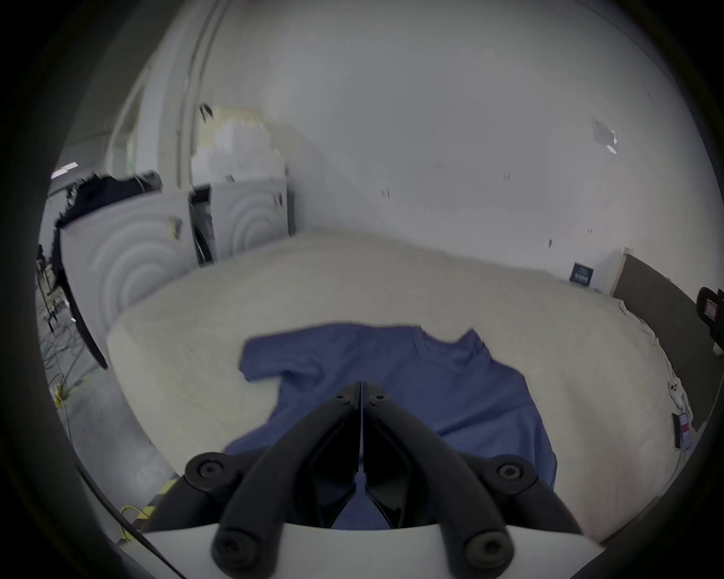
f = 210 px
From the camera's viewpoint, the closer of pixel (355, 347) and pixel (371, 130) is pixel (355, 347).
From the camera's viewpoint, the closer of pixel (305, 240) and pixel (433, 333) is pixel (433, 333).
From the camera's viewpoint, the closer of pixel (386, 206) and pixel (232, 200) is pixel (232, 200).
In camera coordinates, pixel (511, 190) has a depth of 86.1 centimetres.
